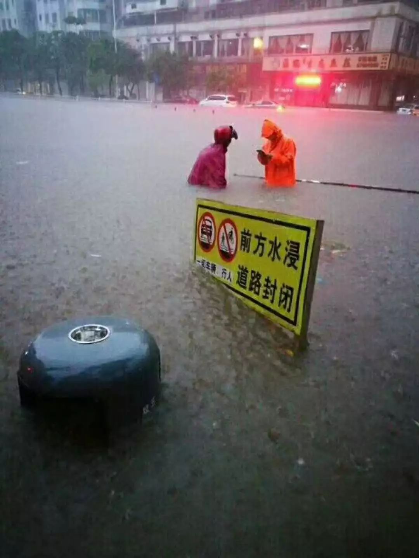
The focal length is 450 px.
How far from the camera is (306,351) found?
221 centimetres

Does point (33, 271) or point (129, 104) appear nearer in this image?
point (33, 271)

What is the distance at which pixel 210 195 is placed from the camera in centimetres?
559

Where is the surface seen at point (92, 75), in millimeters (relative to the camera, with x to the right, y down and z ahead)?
(-12951, -22456, 49719)

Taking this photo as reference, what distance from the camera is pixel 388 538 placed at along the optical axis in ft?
4.35

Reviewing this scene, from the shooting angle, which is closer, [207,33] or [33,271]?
[33,271]

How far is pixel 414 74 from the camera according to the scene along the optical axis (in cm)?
3797

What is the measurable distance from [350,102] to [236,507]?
42.2 meters

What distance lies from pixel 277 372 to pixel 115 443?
80cm

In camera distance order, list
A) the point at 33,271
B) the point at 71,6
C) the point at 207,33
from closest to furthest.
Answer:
the point at 33,271 < the point at 207,33 < the point at 71,6

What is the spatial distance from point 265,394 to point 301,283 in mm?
524

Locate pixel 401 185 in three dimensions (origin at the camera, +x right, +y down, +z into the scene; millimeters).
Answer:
(2900, -1408, 6797)

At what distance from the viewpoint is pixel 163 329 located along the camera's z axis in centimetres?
238

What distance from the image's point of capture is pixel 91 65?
4769cm

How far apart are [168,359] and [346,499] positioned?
0.97 m

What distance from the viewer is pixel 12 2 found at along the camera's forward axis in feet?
199

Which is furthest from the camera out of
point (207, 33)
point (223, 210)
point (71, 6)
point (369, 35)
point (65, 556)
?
point (71, 6)

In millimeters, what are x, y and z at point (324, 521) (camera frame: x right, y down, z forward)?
(348, 733, 1358)

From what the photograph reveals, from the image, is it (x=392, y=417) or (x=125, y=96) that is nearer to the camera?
(x=392, y=417)

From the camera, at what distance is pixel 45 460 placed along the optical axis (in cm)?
153

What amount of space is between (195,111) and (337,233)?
2506cm

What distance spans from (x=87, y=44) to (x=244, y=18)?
18.5m

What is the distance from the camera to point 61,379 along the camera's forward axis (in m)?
1.53
